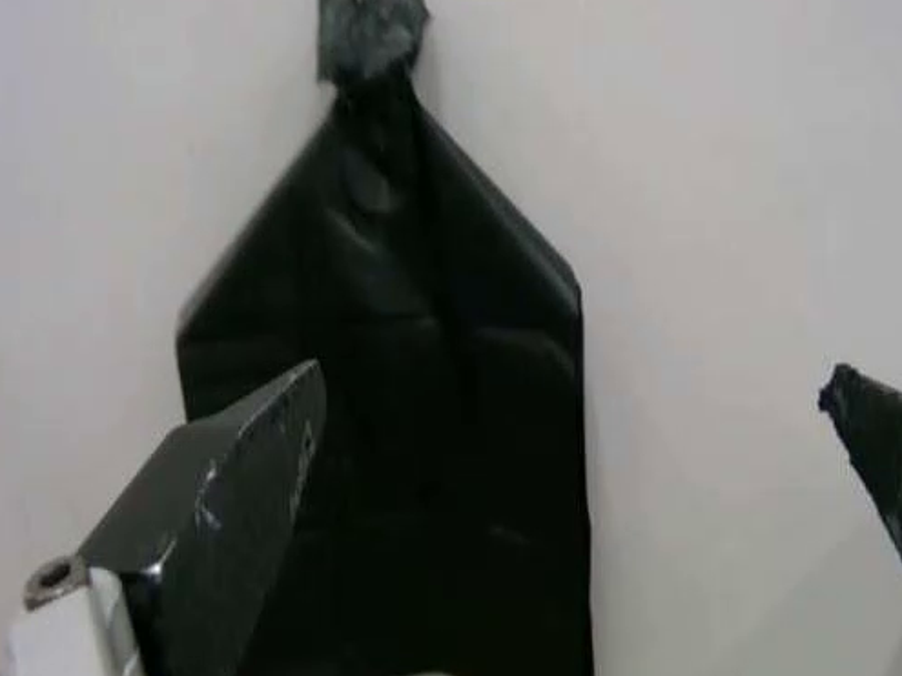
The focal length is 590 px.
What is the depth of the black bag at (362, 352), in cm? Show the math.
True size ≈ 28.5 cm
Edges: (179, 359), (582, 345)
Size in the image = √((582 − 179)² + (359 − 345)²) = 403 px
Depth = focal length × true size / size in the image = 590 × 28.5 / 403 = 41.7 cm
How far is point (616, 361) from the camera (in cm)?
45.0
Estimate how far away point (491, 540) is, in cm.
44.1
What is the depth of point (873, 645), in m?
0.47
